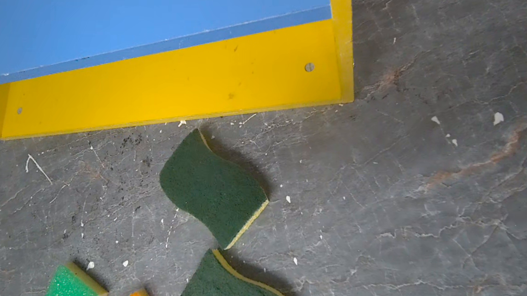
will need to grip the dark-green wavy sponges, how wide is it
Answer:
~68 mm
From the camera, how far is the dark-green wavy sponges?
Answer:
~315 mm
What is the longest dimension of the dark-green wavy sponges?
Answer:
~110 mm
